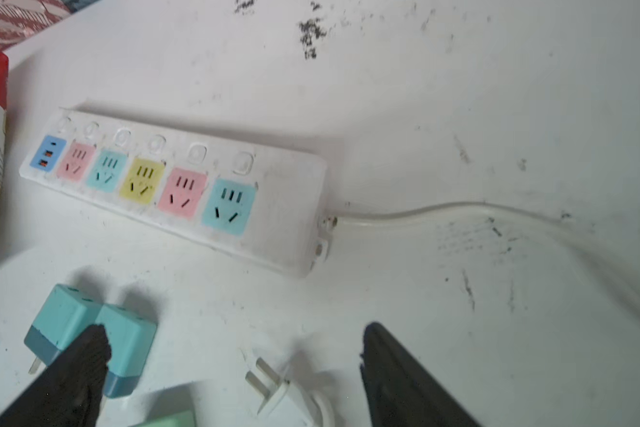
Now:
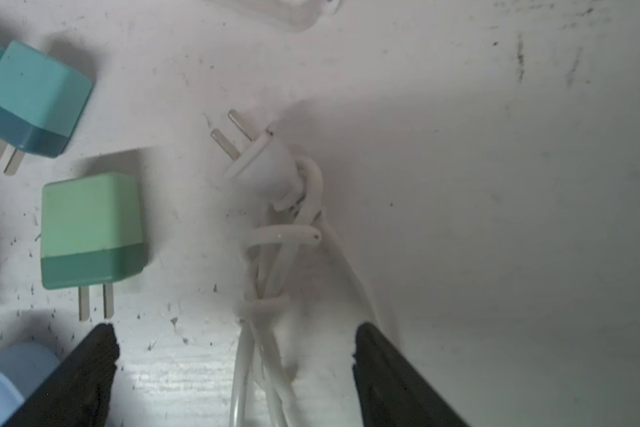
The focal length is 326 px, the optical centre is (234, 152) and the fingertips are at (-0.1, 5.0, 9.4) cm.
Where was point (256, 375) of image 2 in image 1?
out of view
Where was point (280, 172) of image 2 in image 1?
[300, 413]
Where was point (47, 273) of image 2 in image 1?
out of view
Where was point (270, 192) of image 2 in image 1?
out of view
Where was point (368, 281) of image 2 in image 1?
out of view
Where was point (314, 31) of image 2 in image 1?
[312, 276]
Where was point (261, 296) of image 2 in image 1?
out of view
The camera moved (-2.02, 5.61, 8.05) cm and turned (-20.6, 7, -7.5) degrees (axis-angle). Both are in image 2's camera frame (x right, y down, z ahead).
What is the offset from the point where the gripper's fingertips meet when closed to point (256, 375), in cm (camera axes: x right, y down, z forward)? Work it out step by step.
Same point in image 1: out of view, so can't triangulate
Depth ≈ 14.6 cm
Right of the camera ≈ 1.0 cm
Down from the camera ≈ 9.4 cm
From the fingertips = (right, down, depth) - fingertips = (1.0, 9.4, 14.6) - (-0.1, 5.0, 9.4) = (1.1, 4.4, 5.2) cm
Between the fingers? no
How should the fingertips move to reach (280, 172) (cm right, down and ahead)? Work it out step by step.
Same point in image 1: (300, 413)
Lens distortion: small, but non-square pixels can throw off triangulation
Depth ≈ 13.7 cm
Right of the camera = (x - centre x) * depth / focal length = (280 - 234) * 13.7 / 326 = 1.9 cm
Down from the camera = (y - centre y) * depth / focal length = (172 - 152) * 13.7 / 326 = 0.8 cm
From the fingertips = (right, down, depth) - fingertips = (1.9, 0.8, 13.7) - (-0.1, 5.0, 9.4) = (2.0, -4.2, 4.3) cm
Between the fingers? no
